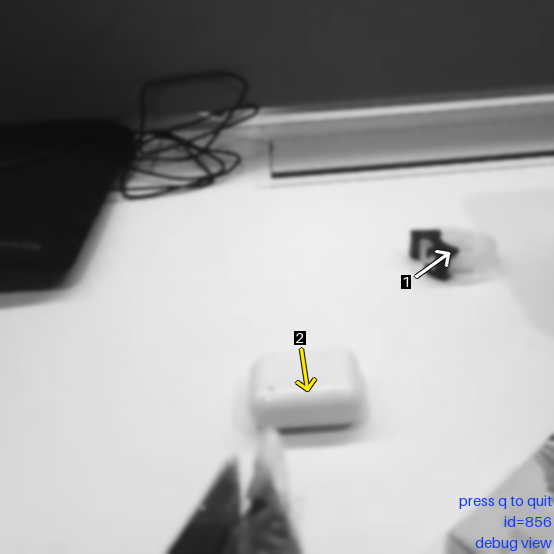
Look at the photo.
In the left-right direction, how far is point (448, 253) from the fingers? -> 9.4 cm to the right.
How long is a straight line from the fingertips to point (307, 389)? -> Approx. 21.5 cm.
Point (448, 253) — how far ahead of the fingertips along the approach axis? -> Approx. 29.0 cm.
